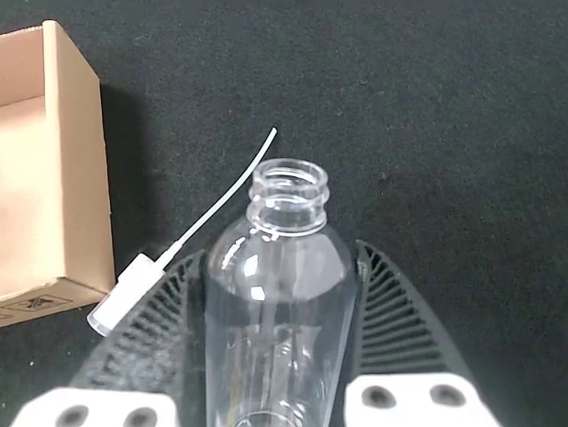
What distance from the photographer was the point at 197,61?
0.28m

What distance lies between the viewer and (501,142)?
0.24 meters

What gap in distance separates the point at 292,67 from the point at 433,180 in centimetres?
11.6

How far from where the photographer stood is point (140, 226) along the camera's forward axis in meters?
0.24

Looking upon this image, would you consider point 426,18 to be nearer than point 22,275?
No

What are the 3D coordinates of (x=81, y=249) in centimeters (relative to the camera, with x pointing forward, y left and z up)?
(19.9, 9.7, -1.7)

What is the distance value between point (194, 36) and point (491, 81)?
195mm

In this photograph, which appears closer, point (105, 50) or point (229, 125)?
point (229, 125)

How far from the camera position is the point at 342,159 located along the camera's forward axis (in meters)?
0.24

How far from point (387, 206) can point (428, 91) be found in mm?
80

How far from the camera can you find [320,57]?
10.65 inches

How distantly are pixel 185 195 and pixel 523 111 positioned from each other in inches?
7.96

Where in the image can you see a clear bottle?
(279, 314)

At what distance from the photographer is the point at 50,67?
0.22m

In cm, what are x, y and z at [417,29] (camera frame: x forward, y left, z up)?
(27.0, -8.7, 11.9)

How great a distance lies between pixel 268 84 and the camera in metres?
0.27

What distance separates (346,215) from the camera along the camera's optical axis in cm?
23.1

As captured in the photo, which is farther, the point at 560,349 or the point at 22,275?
the point at 22,275
